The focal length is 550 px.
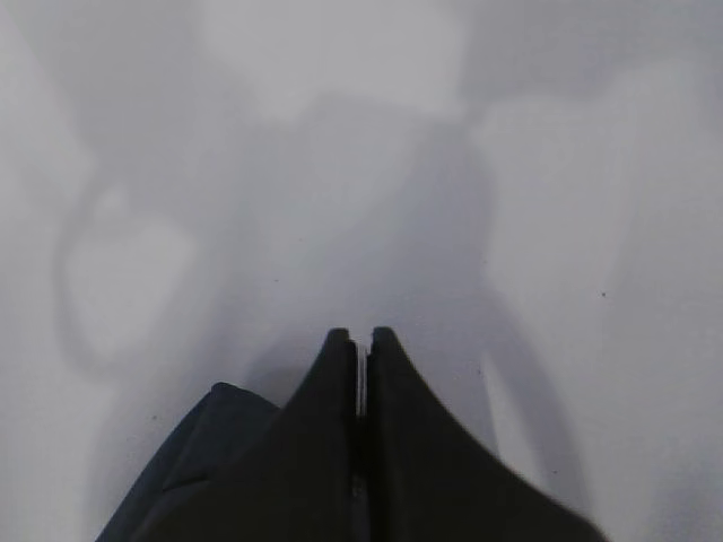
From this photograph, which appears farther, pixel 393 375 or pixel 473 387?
pixel 473 387

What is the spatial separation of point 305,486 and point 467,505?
0.061 ft

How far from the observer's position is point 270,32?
279 millimetres

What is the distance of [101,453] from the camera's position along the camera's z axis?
0.300m

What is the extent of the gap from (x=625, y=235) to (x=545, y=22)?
9.5 cm

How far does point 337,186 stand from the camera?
261mm

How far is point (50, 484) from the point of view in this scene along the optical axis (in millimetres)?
306

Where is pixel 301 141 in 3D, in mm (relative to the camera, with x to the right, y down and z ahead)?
(-31, -53, 270)

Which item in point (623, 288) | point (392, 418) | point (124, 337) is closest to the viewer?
point (392, 418)

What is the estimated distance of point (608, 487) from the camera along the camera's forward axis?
21.5 cm

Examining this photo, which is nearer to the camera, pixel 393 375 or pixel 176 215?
pixel 393 375

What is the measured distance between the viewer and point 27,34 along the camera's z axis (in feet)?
1.112

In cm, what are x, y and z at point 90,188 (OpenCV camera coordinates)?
(-15.4, -3.5, 31.4)

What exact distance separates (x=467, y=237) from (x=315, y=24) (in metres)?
0.128

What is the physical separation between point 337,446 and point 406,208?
0.594ft

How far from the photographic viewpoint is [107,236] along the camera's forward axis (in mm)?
308

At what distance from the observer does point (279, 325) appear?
10.52 inches

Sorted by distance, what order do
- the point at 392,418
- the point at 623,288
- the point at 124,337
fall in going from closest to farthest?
the point at 392,418 → the point at 623,288 → the point at 124,337

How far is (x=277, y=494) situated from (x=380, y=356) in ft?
0.134

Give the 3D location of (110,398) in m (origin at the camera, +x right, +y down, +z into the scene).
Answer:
(-0.136, 0.079, 0.300)

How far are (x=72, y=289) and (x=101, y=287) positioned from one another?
1.9cm

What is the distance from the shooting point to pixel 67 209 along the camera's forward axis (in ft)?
1.044

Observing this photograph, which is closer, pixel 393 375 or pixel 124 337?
pixel 393 375
